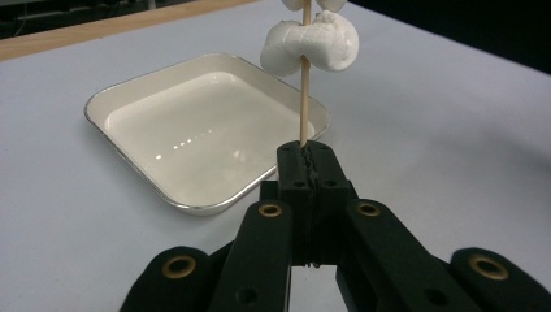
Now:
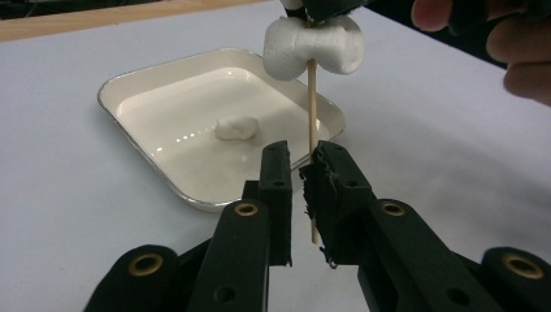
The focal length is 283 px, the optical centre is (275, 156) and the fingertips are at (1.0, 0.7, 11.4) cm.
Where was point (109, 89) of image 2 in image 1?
[96, 102]
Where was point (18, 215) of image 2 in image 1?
[14, 231]
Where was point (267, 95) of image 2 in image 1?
[253, 97]
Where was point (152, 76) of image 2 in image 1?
[139, 86]
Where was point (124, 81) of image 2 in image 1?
[110, 93]
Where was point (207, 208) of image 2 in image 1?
[197, 212]
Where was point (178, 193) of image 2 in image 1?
[167, 200]
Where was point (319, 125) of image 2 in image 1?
[309, 125]
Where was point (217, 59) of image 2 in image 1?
[202, 65]
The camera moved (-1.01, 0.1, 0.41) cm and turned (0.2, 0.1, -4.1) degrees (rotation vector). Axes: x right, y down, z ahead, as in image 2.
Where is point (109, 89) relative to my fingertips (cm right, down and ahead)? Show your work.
Same point in image 1: (96, 102)
Lens distortion: small
Corrected for the turn = (96, 102) rotated by (-0.2, -0.1, 4.1) degrees = (100, 90)
Shift in x = 100 - 109 = -9 px, too small to triangulate
Depth by eye ≈ 21.4 cm
Right of the camera ≈ -12.7 cm
Down from the camera ≈ -5.1 cm
Offset = (right, down, depth) - fingertips = (-12.7, -5.1, 21.4) - (1.0, 0.7, 11.4) = (-13.7, -5.8, 10.0) cm
Between the fingers? no
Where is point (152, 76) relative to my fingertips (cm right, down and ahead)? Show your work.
Same point in image 1: (139, 86)
Lens distortion: small
Corrected for the turn = (139, 86) rotated by (-0.2, -0.1, 4.1) degrees = (144, 77)
Shift in x = 144 - 152 = -8 px, too small to triangulate
Depth by eye ≈ 23.9 cm
Right of the camera = (x - centre x) × depth / focal length = (152 - 275) × 23.9 / 283 = -10.4 cm
Down from the camera = (y - centre y) × depth / focal length = (76 - 156) × 23.9 / 283 = -6.8 cm
Offset = (right, down, depth) - fingertips = (-10.4, -6.8, 23.9) - (1.0, 0.7, 11.4) = (-11.4, -7.5, 12.5) cm
Between the fingers? no
